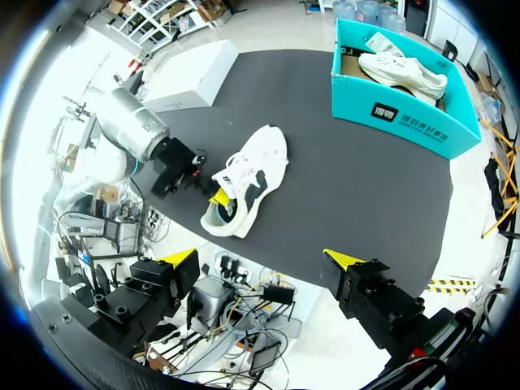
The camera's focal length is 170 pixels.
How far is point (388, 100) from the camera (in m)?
0.232
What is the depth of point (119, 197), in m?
1.815
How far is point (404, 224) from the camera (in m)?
0.297
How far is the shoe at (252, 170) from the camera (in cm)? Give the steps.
Real span ≈ 28.0 cm
Edges: (210, 233), (280, 130)
Apparent span = √((280 - 210)² + (233 - 130)²) = 125 px
Distance from the camera = focal length × real span / apparent span = 170 × 28.0 / 125 = 38.1 cm
